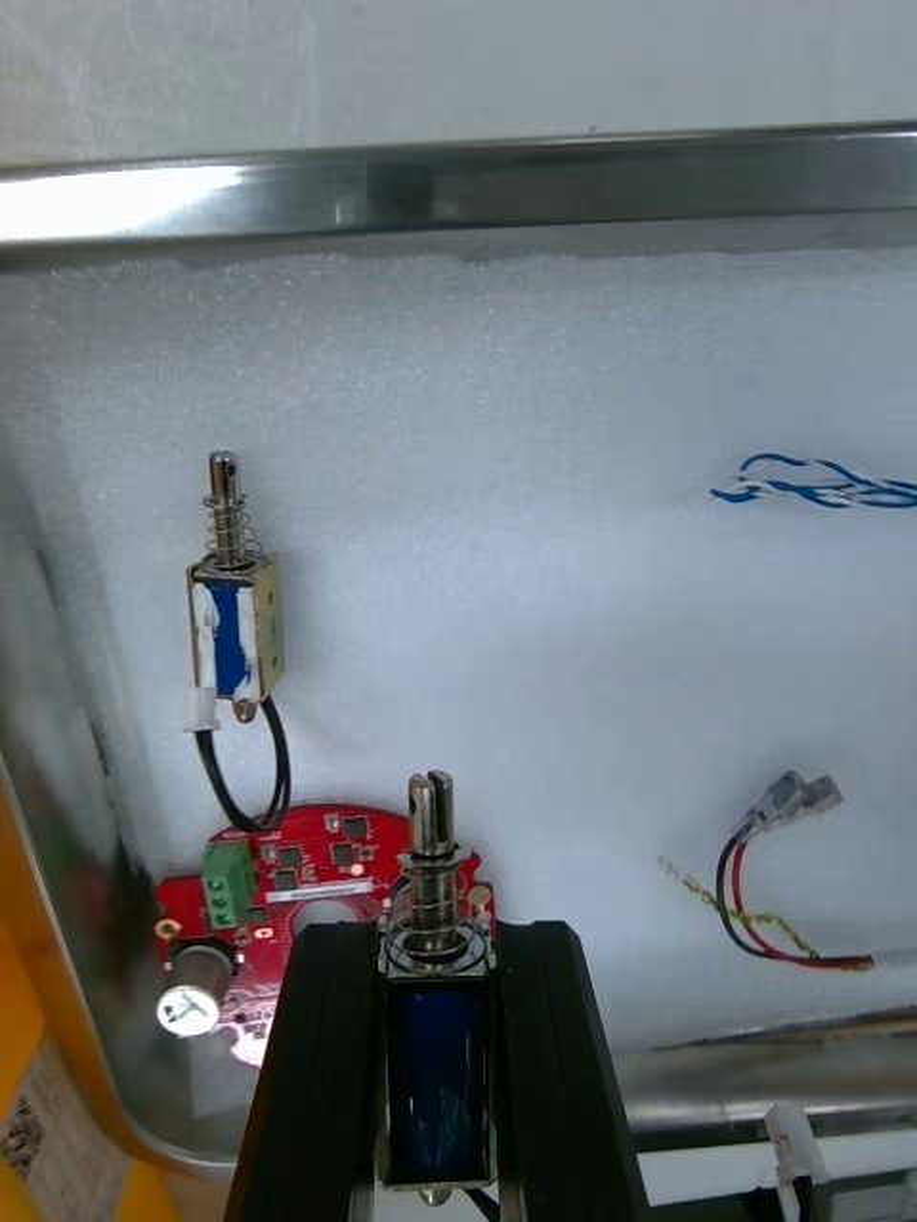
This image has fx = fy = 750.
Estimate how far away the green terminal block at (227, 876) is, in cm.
17.6
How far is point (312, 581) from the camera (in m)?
0.169
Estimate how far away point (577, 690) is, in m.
0.184
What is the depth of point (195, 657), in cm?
15.9
